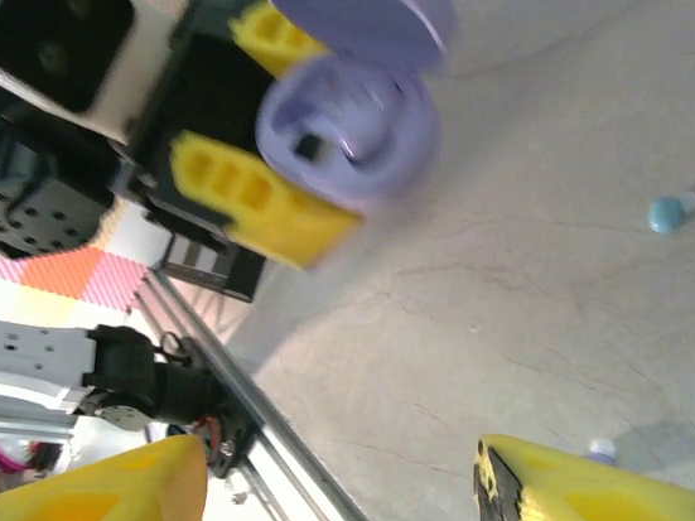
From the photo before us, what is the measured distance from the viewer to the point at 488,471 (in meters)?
0.085

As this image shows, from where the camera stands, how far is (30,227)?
27.3cm

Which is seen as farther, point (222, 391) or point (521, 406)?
point (222, 391)

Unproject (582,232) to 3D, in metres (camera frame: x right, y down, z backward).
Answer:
(0.154, -0.018, -0.329)

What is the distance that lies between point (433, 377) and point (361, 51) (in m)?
0.277

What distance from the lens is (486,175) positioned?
39.8 centimetres

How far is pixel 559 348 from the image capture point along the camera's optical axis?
12.35 inches

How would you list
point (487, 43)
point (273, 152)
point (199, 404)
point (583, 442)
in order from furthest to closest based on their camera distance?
1. point (199, 404)
2. point (487, 43)
3. point (583, 442)
4. point (273, 152)

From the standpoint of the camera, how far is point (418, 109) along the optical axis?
0.124 m

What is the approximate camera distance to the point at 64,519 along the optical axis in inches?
2.71

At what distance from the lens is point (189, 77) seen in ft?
0.592

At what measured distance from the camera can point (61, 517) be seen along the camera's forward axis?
0.225 ft

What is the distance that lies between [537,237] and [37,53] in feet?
1.015

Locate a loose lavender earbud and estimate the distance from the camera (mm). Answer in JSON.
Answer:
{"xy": [602, 449], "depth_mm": 273}

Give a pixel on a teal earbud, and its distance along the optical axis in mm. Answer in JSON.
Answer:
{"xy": [665, 215], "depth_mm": 287}

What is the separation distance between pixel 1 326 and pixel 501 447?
1.442 ft

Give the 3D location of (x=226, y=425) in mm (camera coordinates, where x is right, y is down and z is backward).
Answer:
(-125, 170, -501)

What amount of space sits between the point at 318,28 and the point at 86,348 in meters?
0.394

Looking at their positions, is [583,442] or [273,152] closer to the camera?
[273,152]
